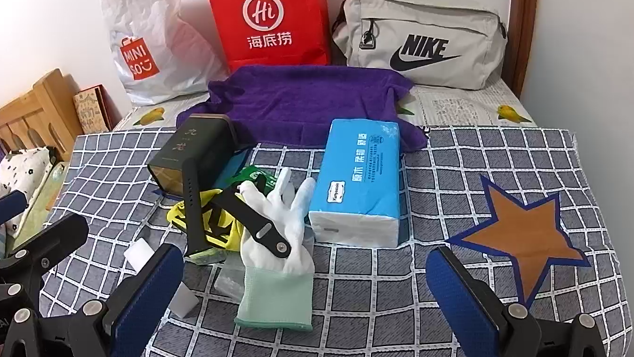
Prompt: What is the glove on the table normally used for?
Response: Protecting the hand

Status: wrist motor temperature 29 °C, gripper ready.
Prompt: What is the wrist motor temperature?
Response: 29 °C

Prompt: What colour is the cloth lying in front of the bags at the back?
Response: Purple

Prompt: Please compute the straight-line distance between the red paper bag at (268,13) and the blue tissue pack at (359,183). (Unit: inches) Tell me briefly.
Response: Straight line: 16.5 inches.

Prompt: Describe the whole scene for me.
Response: A table covered with a checked cloth holds a pack of tissues, a glove, a dark box, a folded towel and a star-shaped piece, along with a few other items. Several bags stand at the back against the wall. Parts of a gripper show along the left and bottom edges.

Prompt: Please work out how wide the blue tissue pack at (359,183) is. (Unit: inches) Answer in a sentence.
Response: I'd put it at 3.3 inches.

